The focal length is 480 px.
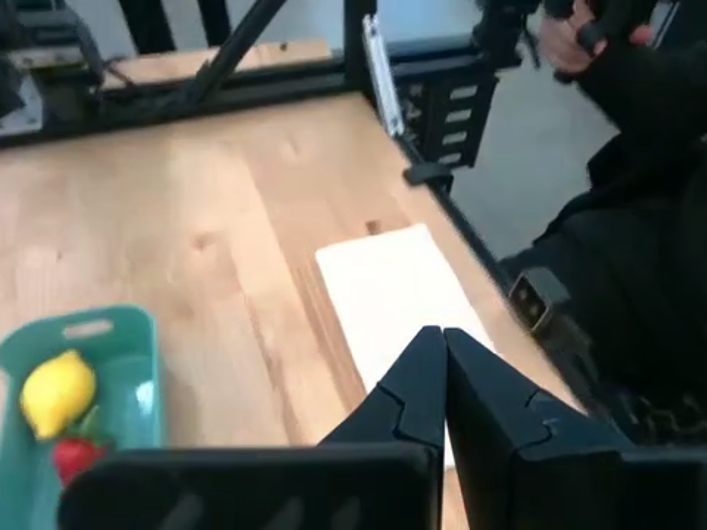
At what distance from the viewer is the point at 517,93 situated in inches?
90.91

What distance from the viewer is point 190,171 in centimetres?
56.8

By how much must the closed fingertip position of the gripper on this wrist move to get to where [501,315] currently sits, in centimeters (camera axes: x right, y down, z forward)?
(11.8, 2.8, 32.8)

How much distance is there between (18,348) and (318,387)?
0.218 m

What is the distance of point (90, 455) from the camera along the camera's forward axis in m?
0.336

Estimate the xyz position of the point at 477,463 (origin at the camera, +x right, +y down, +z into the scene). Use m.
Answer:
(0.020, 0.032, 0.075)

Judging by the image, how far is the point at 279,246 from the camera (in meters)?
0.495

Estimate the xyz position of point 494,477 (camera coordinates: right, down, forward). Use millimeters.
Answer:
(20, 31, 66)

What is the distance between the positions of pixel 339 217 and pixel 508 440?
47.2 centimetres

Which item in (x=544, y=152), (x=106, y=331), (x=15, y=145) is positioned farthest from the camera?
(x=544, y=152)

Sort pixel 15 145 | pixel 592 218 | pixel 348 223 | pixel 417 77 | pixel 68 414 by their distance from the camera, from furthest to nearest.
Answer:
pixel 592 218, pixel 417 77, pixel 15 145, pixel 348 223, pixel 68 414

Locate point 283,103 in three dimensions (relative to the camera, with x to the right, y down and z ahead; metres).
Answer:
(-0.093, -0.219, 0.662)

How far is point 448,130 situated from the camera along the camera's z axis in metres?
0.780

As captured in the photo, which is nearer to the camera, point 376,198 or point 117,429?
point 117,429

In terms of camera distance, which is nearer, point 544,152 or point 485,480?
point 485,480

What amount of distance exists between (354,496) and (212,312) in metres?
0.426

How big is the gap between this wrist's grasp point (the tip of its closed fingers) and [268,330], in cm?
33.8

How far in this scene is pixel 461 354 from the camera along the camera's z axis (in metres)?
0.088

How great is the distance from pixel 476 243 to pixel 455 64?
355mm

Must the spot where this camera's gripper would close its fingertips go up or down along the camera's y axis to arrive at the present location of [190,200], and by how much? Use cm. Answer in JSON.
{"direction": "up", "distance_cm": 9.0}

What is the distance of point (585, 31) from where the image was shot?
19.61 inches

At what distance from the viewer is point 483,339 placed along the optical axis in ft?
1.352

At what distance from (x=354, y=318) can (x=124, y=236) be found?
0.830 ft

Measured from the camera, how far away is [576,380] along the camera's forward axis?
388mm

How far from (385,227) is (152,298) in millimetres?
236

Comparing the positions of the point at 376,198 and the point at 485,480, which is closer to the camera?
the point at 485,480

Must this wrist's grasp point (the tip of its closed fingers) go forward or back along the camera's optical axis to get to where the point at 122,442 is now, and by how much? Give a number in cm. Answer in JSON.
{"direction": "forward", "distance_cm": 25.6}
